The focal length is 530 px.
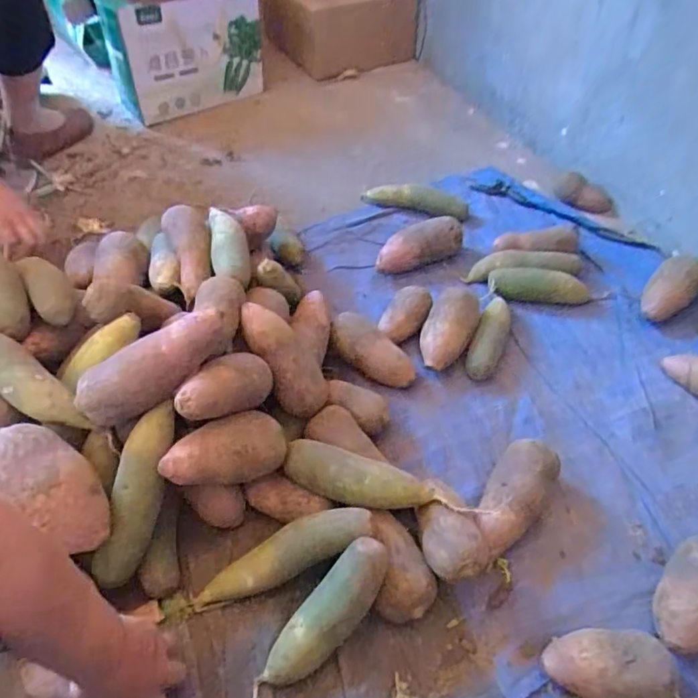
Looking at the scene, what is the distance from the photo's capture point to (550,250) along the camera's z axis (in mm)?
959

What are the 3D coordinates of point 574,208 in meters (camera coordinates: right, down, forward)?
(0.465, -0.289, 1.103)

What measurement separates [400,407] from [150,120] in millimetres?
972

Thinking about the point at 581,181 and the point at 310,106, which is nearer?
the point at 581,181

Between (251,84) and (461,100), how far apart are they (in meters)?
0.53

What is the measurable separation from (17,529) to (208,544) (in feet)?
1.25

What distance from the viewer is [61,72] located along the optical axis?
127.5 centimetres

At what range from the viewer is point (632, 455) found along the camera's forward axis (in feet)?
2.46

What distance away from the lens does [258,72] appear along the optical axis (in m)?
1.32

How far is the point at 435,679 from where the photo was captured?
584mm

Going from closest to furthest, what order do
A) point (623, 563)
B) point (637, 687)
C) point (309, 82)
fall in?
point (637, 687) < point (623, 563) < point (309, 82)

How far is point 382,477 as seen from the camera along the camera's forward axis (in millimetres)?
626

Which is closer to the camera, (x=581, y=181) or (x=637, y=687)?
(x=637, y=687)

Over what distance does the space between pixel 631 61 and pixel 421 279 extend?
557 mm

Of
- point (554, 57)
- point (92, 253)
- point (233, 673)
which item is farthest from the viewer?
point (554, 57)

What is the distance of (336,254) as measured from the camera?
1.02m

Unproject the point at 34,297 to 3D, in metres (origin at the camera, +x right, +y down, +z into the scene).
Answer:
(-0.398, -0.066, 0.677)

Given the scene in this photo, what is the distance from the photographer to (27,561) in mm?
316

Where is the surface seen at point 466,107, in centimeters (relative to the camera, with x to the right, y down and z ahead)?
(28.9, -59.4, 131.5)

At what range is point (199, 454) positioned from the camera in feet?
1.94

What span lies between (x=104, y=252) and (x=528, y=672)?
780mm

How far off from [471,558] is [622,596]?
0.712 ft
